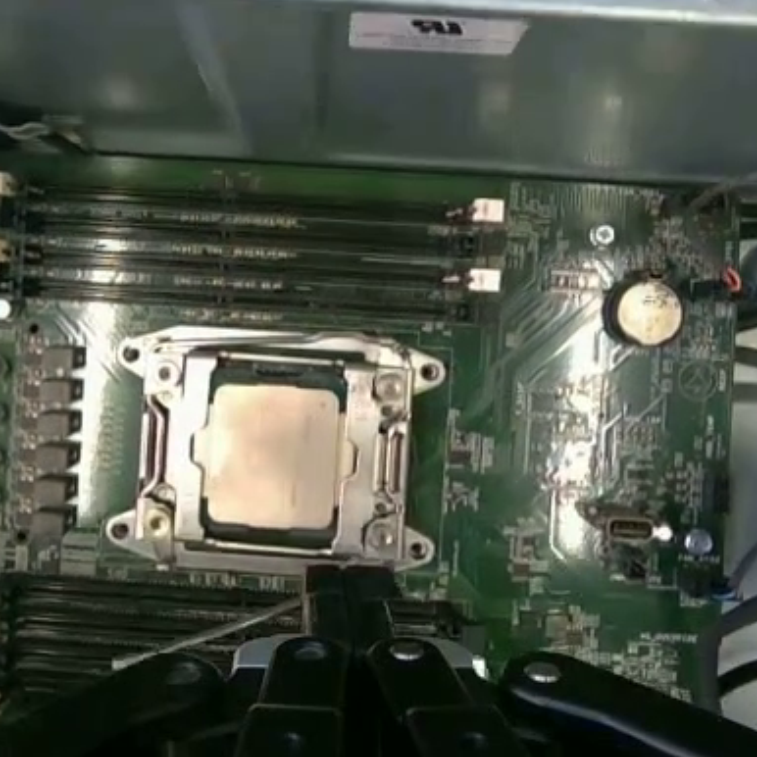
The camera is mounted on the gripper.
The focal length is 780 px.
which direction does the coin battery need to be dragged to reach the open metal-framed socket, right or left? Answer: left
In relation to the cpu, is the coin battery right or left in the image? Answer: right
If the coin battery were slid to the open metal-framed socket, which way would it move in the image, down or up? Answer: down
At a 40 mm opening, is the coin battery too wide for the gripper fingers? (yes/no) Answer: no
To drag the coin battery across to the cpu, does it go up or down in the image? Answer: down
